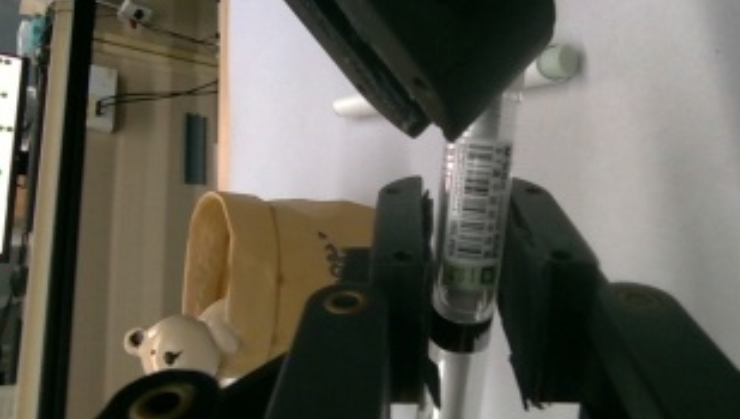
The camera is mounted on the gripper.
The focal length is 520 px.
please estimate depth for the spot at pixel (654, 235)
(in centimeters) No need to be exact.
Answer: Approximately 14 centimeters
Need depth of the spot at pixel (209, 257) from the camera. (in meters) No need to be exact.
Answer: Approximately 0.25 meters
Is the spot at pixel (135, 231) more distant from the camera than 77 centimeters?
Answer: Yes
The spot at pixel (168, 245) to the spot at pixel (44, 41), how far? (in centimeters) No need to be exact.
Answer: Approximately 72 centimeters
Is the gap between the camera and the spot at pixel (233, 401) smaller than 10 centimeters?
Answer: Yes
